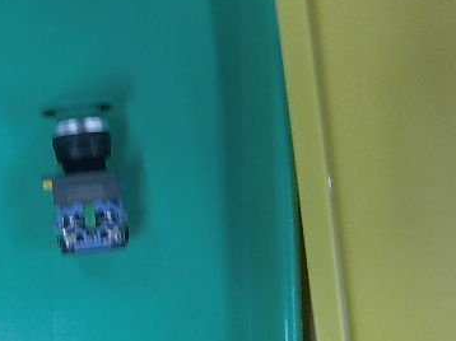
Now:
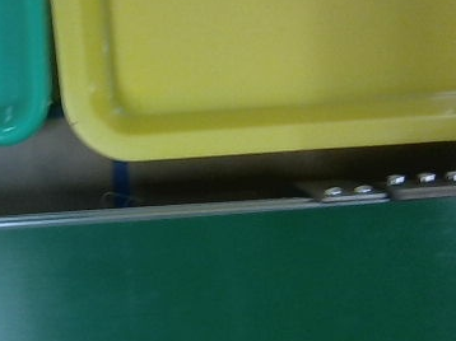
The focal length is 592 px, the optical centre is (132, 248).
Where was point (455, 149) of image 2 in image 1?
out of view
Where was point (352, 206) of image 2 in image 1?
out of view
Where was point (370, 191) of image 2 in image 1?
out of view
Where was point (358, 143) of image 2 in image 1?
out of view
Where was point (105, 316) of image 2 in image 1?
out of view
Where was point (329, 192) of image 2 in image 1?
out of view
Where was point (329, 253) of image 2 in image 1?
out of view
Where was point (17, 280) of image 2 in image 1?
out of view
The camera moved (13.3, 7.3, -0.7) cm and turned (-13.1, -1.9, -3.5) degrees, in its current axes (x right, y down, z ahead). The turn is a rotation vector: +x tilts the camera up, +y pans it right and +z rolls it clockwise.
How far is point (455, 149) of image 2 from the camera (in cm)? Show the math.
Match in image 1: out of view, so can't triangulate
Estimated depth ≈ 34.8 cm
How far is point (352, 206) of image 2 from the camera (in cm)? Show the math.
Match in image 1: out of view, so can't triangulate
Estimated depth ≈ 29.1 cm
